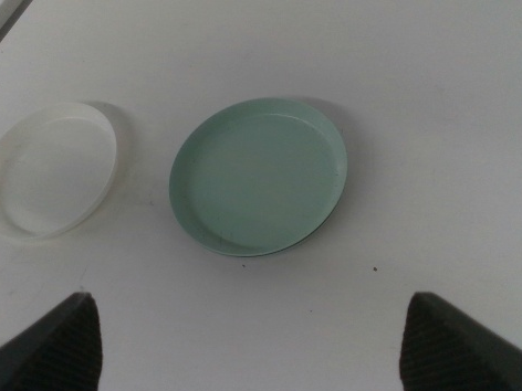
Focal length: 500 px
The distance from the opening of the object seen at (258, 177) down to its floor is 12 millimetres.
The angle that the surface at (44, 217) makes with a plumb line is 89°.
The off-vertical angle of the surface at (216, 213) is 89°.
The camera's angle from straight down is 30°.
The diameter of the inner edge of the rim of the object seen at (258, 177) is 175 millimetres.
